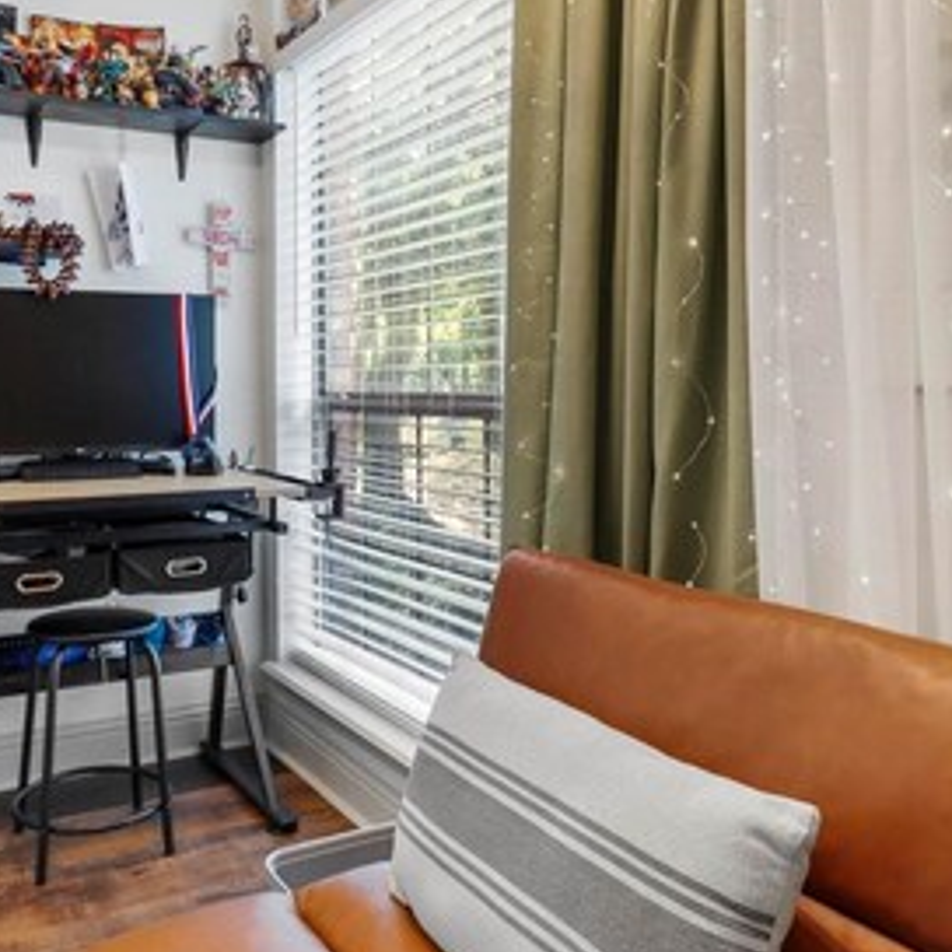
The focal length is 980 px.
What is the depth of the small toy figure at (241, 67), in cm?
322.9
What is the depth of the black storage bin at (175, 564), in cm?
260.9
